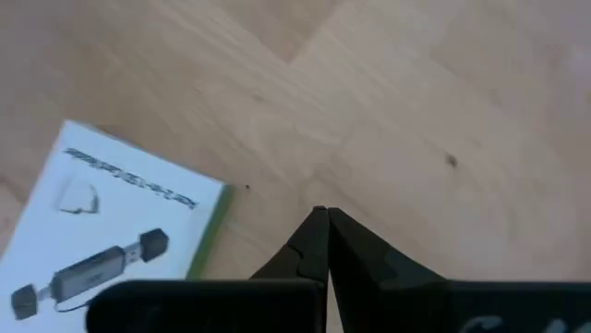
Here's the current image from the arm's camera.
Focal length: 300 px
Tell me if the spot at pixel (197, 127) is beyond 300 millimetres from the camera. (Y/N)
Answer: N.
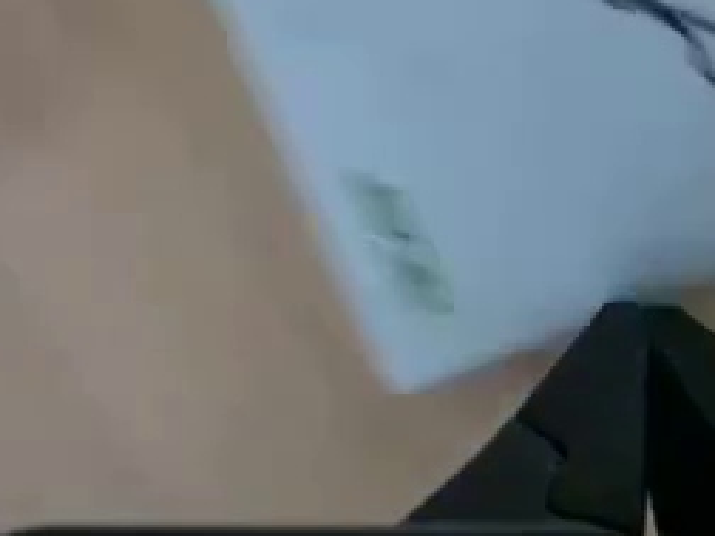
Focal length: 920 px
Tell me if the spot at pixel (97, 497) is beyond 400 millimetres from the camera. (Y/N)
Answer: N.
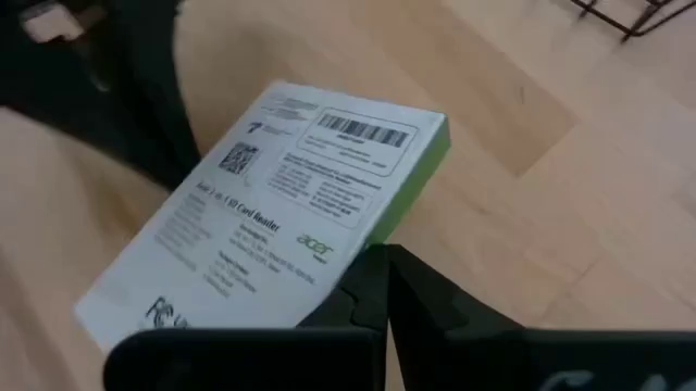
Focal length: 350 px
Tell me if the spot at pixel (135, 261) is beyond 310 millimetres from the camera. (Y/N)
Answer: N.
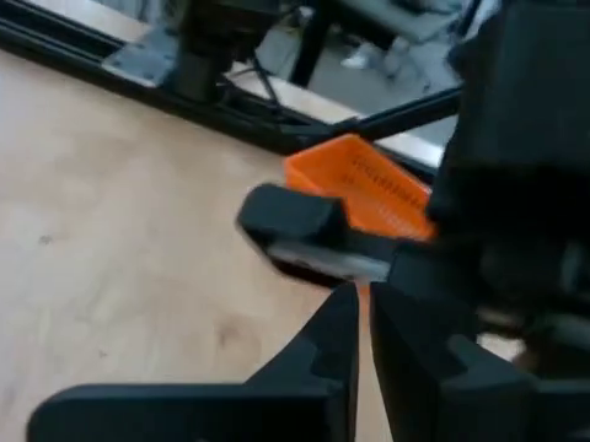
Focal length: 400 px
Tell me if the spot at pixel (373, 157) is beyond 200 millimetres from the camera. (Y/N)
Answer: Y.
